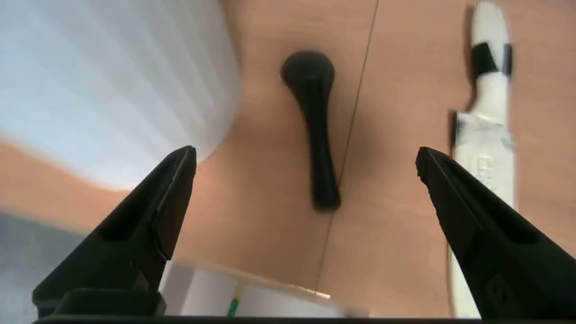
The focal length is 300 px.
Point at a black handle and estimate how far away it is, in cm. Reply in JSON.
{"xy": [317, 135], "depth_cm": 22.9}
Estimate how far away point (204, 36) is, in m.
0.18
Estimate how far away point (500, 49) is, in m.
0.25
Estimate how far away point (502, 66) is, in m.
0.24
